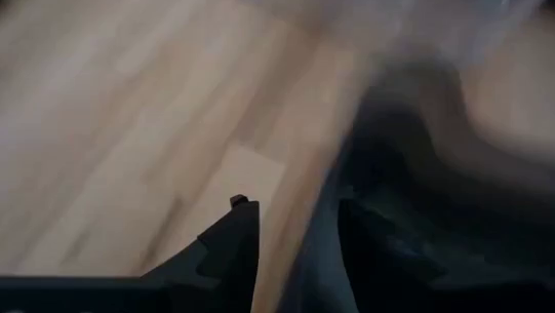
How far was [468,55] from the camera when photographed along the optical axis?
0.947 feet

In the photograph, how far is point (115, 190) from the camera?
204 millimetres

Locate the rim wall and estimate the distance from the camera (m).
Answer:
[317,248], 0.195 m

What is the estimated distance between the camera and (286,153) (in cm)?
22.7

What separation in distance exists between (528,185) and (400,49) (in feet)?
0.47

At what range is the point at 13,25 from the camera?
26.6 centimetres

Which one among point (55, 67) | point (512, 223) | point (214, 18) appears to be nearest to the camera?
point (512, 223)

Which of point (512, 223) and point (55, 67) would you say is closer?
point (512, 223)

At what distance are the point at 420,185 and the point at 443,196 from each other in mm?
16

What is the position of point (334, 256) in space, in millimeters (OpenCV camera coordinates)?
(33, 58, 193)

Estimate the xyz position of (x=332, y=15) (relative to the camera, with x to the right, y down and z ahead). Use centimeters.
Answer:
(5.0, -12.7, 30.0)

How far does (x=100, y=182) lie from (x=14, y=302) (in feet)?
0.63

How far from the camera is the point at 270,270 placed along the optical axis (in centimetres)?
18.5

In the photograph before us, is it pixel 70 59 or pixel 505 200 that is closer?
pixel 505 200

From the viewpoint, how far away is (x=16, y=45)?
0.26 metres

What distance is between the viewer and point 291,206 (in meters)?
0.21

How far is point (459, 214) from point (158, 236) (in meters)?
0.19

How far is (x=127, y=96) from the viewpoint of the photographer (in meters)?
0.24
